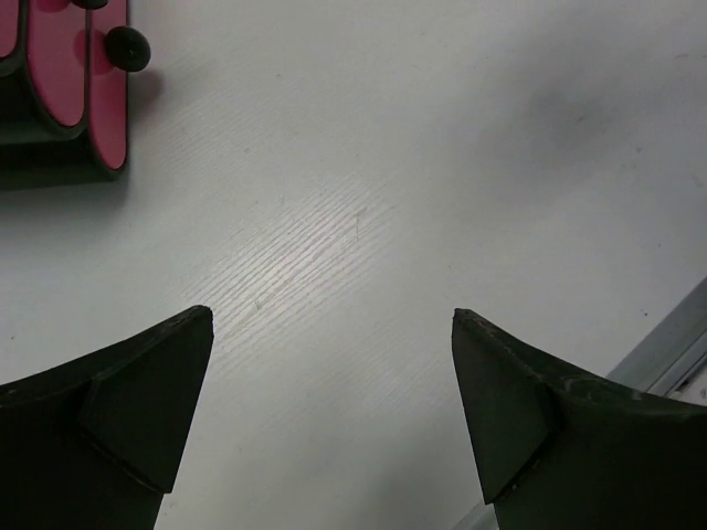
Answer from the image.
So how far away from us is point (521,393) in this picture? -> about 8.9 cm
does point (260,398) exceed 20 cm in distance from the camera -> yep
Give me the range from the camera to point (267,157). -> about 33.8 cm
